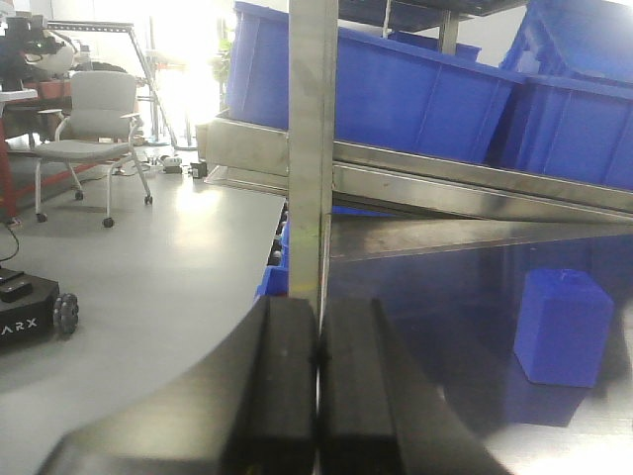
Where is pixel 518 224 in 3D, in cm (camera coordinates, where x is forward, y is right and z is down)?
(69.7, 30.6, 1.4)

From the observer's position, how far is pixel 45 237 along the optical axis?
2488mm

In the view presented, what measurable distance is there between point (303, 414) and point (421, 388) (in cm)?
2.0

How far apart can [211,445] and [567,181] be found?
2.720 feet

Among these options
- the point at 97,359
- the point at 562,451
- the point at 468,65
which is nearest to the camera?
the point at 562,451

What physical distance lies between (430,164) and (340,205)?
153 mm

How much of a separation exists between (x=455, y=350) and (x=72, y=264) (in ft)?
6.965

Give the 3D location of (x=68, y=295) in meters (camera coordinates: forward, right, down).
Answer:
(1.753, -0.836, 0.290)

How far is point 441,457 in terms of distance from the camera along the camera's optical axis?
64mm

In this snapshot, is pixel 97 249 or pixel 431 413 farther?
pixel 97 249

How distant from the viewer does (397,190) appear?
27.99 inches

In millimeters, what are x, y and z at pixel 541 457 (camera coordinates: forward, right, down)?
(282, 137, 140)

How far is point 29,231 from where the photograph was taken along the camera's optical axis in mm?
2565

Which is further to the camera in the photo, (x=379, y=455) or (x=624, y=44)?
(x=624, y=44)

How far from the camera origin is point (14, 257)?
88.42 inches

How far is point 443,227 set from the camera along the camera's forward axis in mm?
680

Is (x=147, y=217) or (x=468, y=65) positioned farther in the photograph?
(x=147, y=217)

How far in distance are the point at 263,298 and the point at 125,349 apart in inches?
63.84

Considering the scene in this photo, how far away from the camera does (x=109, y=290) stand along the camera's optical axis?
1948mm

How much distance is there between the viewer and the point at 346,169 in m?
0.700

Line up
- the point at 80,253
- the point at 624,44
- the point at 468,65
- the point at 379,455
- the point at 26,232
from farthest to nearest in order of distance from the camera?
the point at 26,232 → the point at 80,253 → the point at 624,44 → the point at 468,65 → the point at 379,455

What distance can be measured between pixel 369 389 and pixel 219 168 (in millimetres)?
741

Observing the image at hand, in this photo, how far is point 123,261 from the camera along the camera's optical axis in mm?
2213
